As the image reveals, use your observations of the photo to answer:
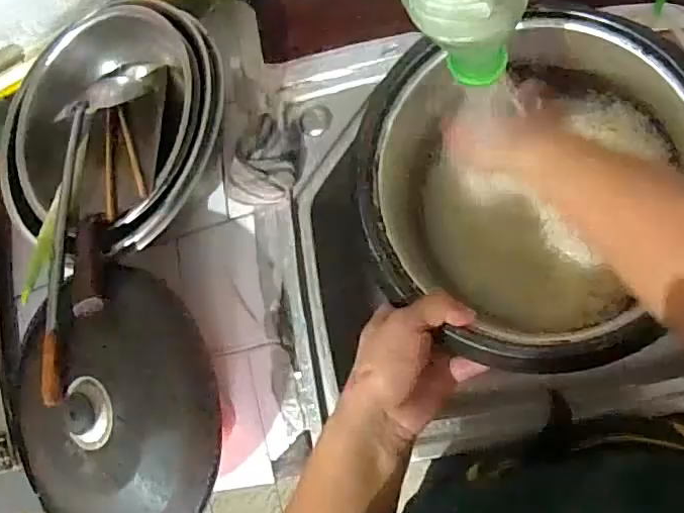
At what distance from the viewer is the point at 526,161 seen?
37.4 centimetres

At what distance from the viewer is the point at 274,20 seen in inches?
30.84

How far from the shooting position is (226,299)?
731 millimetres

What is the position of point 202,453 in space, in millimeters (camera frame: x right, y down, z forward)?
(-144, 188, 585)

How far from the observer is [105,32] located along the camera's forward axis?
0.719 meters

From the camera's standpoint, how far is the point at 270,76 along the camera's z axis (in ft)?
2.541

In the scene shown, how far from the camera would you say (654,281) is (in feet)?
0.918

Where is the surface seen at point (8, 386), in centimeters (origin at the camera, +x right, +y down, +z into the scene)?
(-44.4, 14.8, 71.8)

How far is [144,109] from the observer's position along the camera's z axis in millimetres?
742

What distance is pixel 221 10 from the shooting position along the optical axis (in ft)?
2.778

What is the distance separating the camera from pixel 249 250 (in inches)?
28.98
